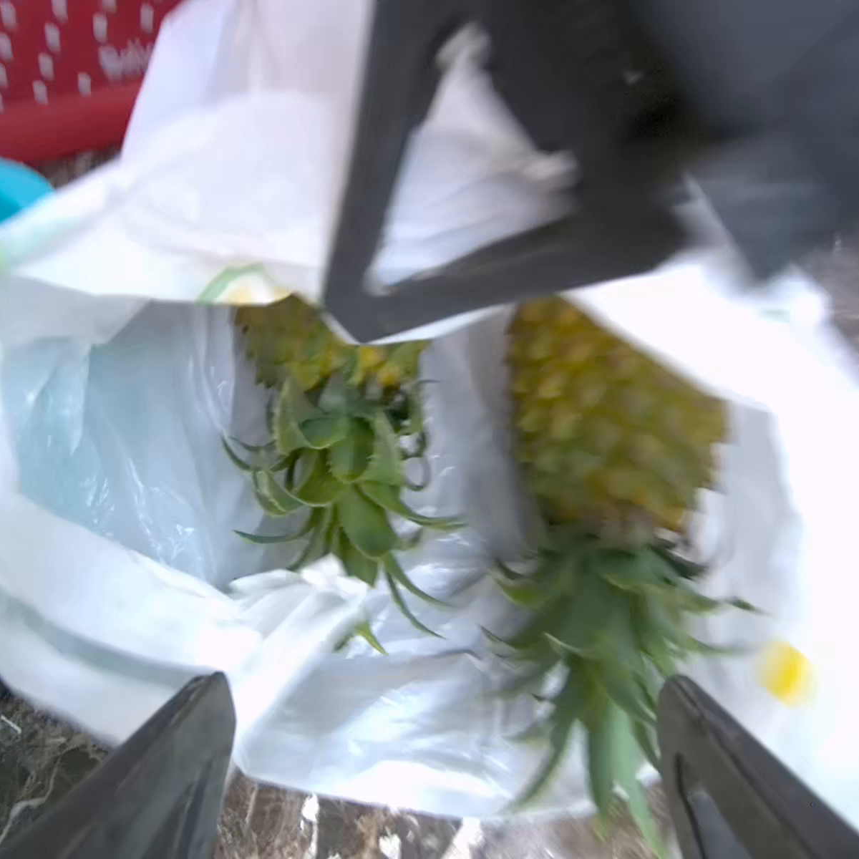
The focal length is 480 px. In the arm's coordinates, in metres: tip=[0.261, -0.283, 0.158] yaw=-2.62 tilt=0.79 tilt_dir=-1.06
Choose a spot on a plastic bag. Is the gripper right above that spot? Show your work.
Plastic bag: pixel (119, 255)
Spot straight below the gripper: (437, 642)
Gap right in the image ≈ -0.072 m
Gap up in the image ≈ 0.086 m
Image right, in the arm's axes = (cos(yaw), sin(yaw)) = (cos(-2.62), sin(-2.62)) = (-0.867, -0.498)
Image up, in the arm's axes = (-sin(yaw), cos(yaw)) = (0.498, -0.867)
Move = gap right * image right + gap up * image up = -0.072 * (-0.867, -0.498) + 0.086 * (0.498, -0.867) = (0.105, -0.039) m
Target = tip + move = (0.261, -0.283) + (0.105, -0.039) = (0.366, -0.322) m
Distance to move = sqrt(0.105^2 + (-0.039)^2) = 0.112 m
Lined up (within 0.02 m)? 0.112 >= 0.02, so no
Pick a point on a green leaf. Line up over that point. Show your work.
Green leaf: pixel (367, 526)
Spot straight below the gripper: (437, 642)
Gap right in the image ≈ -0.029 m
Gap up in the image ≈ 0.046 m
Image right, in the arm's axes = (cos(yaw), sin(yaw)) = (cos(-2.62), sin(-2.62)) = (-0.867, -0.498)
Image up, in the arm's axes = (-sin(yaw), cos(yaw)) = (0.498, -0.867)
Move = gap right * image right + gap up * image up = -0.029 * (-0.867, -0.498) + 0.046 * (0.498, -0.867) = (0.048, -0.025) m
Target = tip + move = (0.261, -0.283) + (0.048, -0.025) = (0.309, -0.308) m
Distance to move = sqrt(0.048^2 + (-0.025)^2) = 0.054 m
Lined up before moving (within 0.02 m)? 0.054 >= 0.02, so no
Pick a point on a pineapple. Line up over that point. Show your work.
Pineapple: pixel (348, 431)
Spot straight below the gripper: (437, 642)
Gap right in the image ≈ -0.036 m
Gap up in the image ≈ 0.078 m
Image right, in the arm's axes = (cos(yaw), sin(yaw)) = (cos(-2.62), sin(-2.62)) = (-0.867, -0.498)
Image up, in the arm's axes = (-sin(yaw), cos(yaw)) = (0.498, -0.867)
Move = gap right * image right + gap up * image up = -0.036 * (-0.867, -0.498) + 0.078 * (0.498, -0.867) = (0.070, -0.050) m
Target = tip + move = (0.261, -0.283) + (0.070, -0.050) = (0.331, -0.333) m
Distance to move = sqrt(0.070^2 + (-0.050)^2) = 0.086 m
Lined up before moving (within 0.02 m)? 0.086 >= 0.02, so no
